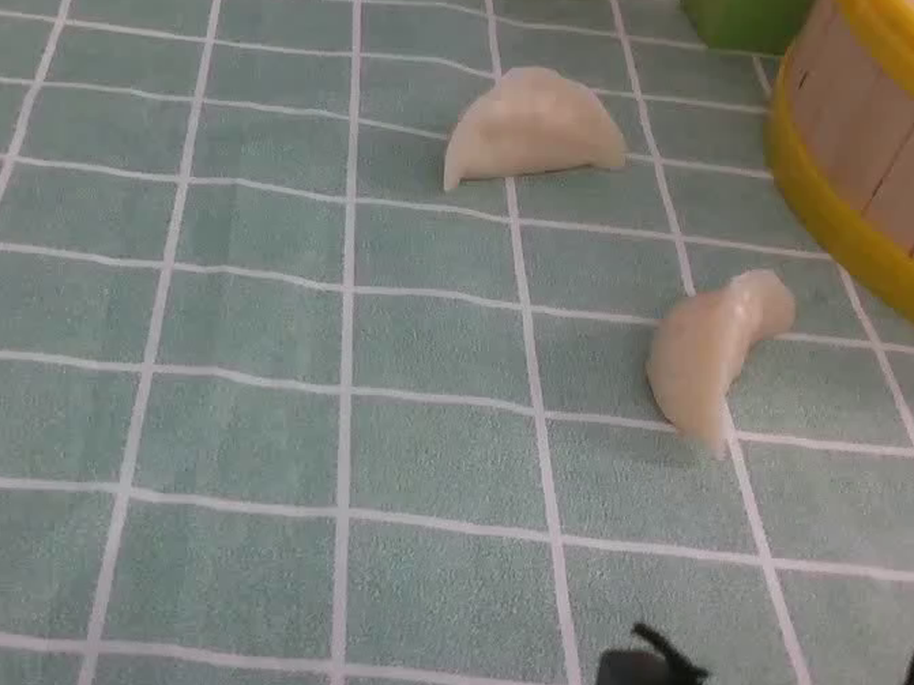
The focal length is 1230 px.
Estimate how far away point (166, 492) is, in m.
0.265
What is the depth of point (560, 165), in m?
0.372
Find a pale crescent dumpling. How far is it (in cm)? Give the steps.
Position in the image: (538, 125)
Edges: (521, 67), (535, 172)
Size in the image = √((535 - 521)² + (172 - 67)²) = 106 px
True size ≈ 3.1 cm
Depth = focal length · true size / size in the image = 1230 · 3.1 / 106 = 36.0 cm
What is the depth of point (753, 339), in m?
0.319
